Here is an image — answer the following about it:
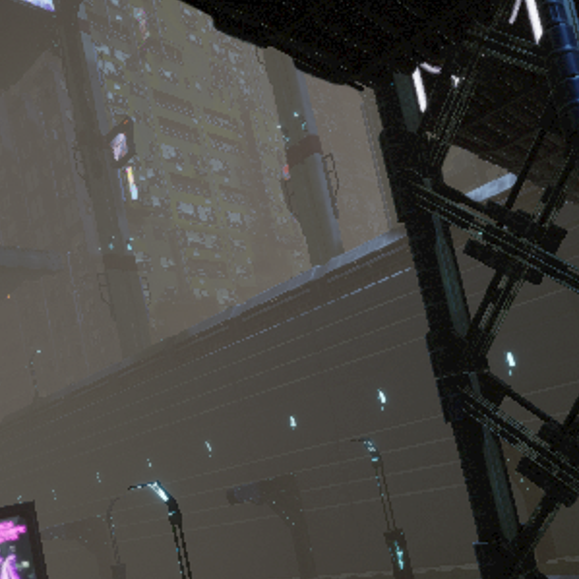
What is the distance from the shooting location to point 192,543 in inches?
1350

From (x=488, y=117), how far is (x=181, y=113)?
221ft

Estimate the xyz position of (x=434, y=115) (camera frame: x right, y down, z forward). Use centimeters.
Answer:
(235, -270, 1007)

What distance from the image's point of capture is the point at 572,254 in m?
20.1

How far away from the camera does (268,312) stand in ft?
104

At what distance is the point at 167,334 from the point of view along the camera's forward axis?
200 feet

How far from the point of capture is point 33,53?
5735cm

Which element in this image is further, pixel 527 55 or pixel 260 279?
pixel 260 279

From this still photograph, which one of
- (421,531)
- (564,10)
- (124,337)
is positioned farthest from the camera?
(124,337)

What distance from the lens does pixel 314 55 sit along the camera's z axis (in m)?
8.47

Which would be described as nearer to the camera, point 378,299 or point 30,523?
point 30,523

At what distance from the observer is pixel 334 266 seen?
28595mm

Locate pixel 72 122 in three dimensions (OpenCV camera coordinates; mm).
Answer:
(-19381, -14848, 67083)

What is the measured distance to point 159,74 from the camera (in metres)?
72.8

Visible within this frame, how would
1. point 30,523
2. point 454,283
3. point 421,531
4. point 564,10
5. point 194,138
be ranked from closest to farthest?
1. point 564,10
2. point 454,283
3. point 30,523
4. point 421,531
5. point 194,138

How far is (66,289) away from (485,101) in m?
62.0

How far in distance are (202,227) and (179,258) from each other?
5.13m

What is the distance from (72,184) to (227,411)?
39352 millimetres

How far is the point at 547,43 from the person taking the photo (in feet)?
24.7

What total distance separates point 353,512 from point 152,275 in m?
40.7

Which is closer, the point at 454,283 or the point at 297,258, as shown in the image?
the point at 454,283

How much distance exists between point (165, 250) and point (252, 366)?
117 ft

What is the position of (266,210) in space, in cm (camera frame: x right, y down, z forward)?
(-197, -844, 7438)
